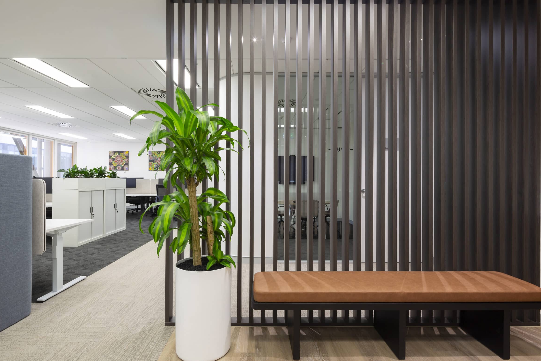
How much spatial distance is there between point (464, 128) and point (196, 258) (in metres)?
2.23

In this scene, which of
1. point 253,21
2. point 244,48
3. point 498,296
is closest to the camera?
point 498,296

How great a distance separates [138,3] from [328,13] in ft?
5.64

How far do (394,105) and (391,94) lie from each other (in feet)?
0.28

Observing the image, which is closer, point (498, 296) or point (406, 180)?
point (498, 296)

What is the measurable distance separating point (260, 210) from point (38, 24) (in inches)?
125

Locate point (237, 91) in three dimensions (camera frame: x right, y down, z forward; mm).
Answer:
(-492, -1317, 4250)

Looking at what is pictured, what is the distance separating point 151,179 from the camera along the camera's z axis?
32.5 feet

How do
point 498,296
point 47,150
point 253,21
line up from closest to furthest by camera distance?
point 498,296 → point 253,21 → point 47,150

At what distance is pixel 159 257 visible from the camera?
410 centimetres

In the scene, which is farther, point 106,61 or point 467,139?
point 106,61

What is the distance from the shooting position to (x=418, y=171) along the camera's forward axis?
2.29 meters

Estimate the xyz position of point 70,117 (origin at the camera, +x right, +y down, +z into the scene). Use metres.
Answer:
(-5.09, -1.59, 7.24)

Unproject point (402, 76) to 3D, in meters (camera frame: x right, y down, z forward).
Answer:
(1.04, -0.82, 2.29)

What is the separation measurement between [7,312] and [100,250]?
8.50 feet

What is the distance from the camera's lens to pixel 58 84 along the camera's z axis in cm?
472

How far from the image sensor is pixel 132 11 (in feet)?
8.33

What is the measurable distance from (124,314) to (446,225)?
109 inches

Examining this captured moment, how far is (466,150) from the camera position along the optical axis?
2274mm

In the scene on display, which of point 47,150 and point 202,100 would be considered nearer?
point 202,100

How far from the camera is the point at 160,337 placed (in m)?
2.07

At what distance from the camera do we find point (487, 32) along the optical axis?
7.70 ft

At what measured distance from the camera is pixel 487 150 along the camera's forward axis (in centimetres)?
231
